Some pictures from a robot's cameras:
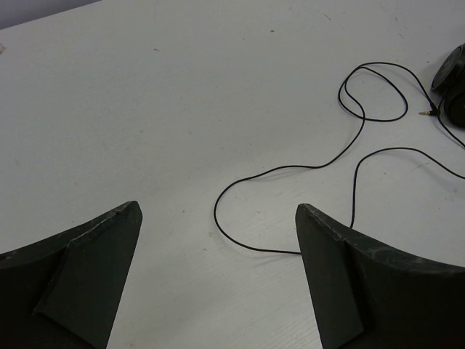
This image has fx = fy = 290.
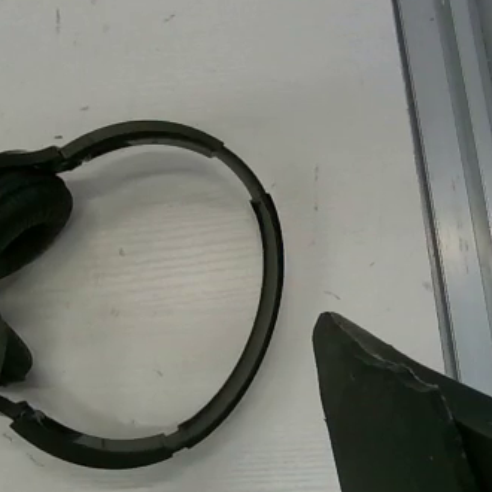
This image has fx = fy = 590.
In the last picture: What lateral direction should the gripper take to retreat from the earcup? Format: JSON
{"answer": "right"}
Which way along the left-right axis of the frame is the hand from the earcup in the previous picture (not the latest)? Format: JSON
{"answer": "left"}
